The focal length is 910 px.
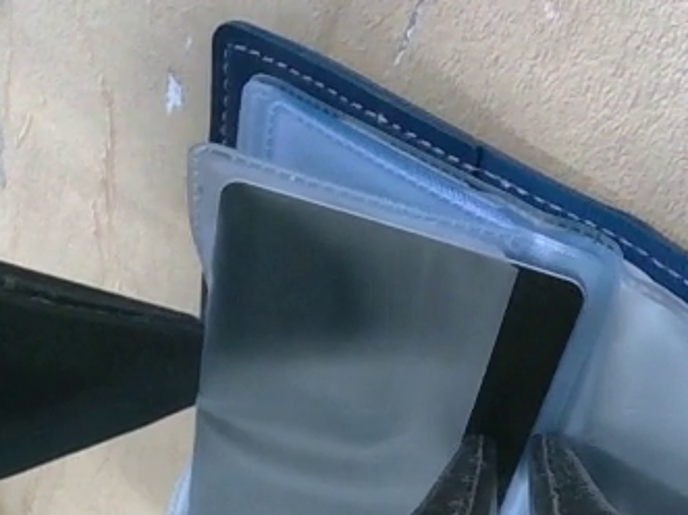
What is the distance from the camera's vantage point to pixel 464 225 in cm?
13.6

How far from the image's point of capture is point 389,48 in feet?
0.49

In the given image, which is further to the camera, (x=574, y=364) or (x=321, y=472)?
(x=321, y=472)

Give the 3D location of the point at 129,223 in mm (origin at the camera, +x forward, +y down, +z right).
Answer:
(222, -7, -47)

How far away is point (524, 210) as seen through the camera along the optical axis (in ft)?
0.44

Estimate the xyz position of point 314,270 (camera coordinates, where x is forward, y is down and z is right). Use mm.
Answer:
(141, 2, -4)

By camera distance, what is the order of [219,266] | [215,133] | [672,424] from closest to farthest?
[672,424]
[219,266]
[215,133]

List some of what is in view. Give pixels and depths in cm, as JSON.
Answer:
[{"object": "grey credit card", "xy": [331, 385], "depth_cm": 14.7}]

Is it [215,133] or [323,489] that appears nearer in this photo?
[323,489]

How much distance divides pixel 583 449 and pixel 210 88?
0.10m

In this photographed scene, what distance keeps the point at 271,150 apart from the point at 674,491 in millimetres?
88

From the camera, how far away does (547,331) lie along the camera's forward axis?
132mm

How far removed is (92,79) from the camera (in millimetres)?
215

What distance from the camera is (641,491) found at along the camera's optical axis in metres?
0.13

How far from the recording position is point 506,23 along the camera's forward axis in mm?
133

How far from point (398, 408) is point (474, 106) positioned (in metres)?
0.05

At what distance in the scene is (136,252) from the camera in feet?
0.73

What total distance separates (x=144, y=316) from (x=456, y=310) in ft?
0.16
